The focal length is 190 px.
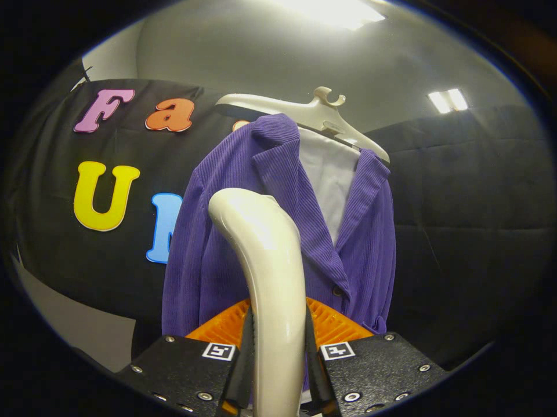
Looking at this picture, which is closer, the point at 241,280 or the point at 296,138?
the point at 241,280

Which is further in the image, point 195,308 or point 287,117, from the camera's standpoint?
point 287,117

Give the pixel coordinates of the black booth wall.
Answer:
[459,191]

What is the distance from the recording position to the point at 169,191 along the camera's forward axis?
2.109ft

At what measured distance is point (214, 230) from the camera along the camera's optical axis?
194 millimetres

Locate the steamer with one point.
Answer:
(271, 272)

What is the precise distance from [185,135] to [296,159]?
0.708m

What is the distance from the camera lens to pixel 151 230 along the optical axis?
0.583 metres

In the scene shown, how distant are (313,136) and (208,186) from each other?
0.187 metres

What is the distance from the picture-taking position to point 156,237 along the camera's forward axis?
58.9 centimetres

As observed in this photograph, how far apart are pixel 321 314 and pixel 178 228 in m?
0.183

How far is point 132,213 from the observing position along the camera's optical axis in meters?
0.550

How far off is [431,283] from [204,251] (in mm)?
752

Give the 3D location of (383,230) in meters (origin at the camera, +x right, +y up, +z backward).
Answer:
(0.183, -0.043, -0.293)

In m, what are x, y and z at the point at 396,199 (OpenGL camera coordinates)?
(0.513, 0.050, -0.715)

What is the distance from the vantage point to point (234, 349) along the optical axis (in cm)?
6.0

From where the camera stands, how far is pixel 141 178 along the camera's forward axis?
22.99 inches

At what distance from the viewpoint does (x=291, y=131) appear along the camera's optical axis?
234mm

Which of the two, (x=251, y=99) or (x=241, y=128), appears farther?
(x=251, y=99)
